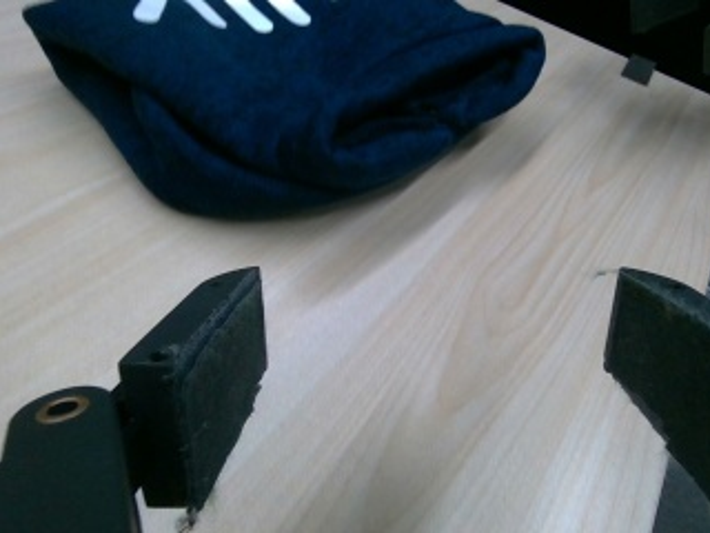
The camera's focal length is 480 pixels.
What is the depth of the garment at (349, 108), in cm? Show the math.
Real size ≈ 18.7 cm
Endpoints: (87, 108), (509, 108)
Size in pixels = 509 − 87 = 422 px
Distance = focal length × real size / size in pixels = 480 × 18.7 / 422 = 21.3 cm
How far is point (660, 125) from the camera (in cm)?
31.3
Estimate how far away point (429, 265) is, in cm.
19.4
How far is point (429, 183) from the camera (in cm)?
22.9
